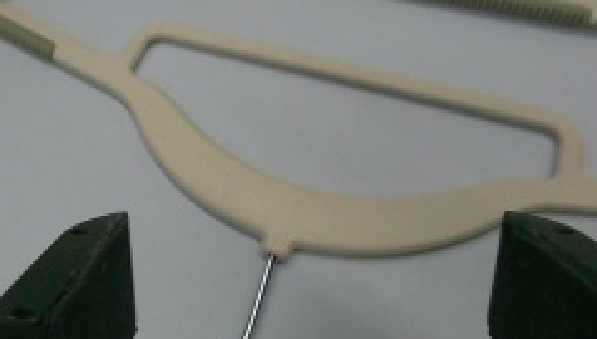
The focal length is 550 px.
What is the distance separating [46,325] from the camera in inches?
2.38

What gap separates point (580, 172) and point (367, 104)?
0.068 metres

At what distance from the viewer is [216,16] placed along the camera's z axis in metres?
0.209

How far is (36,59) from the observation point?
0.197m

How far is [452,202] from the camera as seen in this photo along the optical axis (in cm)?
16.2

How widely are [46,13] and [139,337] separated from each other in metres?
0.139

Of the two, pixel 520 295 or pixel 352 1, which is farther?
pixel 352 1

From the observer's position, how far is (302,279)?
14.9 cm

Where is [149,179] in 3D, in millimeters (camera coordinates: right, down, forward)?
(-47, 3, 168)

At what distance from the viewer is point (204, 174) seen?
16.7cm

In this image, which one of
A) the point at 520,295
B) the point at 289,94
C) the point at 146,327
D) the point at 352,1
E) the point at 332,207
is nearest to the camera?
the point at 520,295

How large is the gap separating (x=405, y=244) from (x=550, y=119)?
0.221ft

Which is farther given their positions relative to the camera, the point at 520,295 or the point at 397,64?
the point at 397,64

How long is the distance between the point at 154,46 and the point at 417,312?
5.15 inches

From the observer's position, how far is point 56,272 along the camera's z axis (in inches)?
2.82

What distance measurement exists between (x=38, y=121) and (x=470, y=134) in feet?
0.466

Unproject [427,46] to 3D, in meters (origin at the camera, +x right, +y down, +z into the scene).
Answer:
(0.045, -0.043, 0.200)

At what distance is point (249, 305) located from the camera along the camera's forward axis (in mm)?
145

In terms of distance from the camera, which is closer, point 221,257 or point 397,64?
point 221,257

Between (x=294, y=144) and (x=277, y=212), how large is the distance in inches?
1.03

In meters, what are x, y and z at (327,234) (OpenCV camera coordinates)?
(0.008, 0.019, 0.156)

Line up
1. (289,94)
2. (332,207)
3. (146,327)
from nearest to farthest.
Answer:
1. (146,327)
2. (332,207)
3. (289,94)

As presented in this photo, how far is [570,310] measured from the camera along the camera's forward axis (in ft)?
0.263
